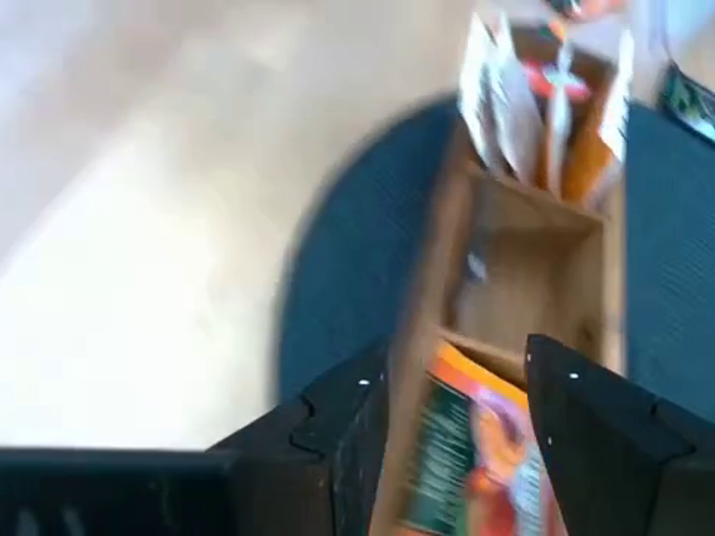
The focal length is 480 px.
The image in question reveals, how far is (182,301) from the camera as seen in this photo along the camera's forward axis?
200 mm

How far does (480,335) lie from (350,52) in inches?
7.19

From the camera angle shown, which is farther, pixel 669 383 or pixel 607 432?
pixel 669 383

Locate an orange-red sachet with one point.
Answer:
(469, 450)

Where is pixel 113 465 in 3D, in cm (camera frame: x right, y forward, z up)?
(-1.8, 3.6, -1.4)

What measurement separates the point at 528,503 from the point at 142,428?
0.134 meters

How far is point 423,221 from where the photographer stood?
241 millimetres

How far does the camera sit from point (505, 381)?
0.163 meters

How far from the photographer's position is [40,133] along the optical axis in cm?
21.9

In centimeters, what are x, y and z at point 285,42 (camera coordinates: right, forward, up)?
(-4.0, 27.7, 12.7)

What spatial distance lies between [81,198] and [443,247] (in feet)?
0.496

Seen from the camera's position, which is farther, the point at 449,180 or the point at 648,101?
the point at 648,101

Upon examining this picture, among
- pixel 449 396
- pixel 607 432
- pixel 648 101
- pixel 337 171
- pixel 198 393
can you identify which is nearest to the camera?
pixel 607 432

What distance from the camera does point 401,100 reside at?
27.7 centimetres

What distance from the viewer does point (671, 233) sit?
27.4 cm

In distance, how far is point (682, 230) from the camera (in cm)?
27.7

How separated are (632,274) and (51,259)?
27.7 centimetres

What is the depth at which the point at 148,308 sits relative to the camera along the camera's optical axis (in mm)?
195
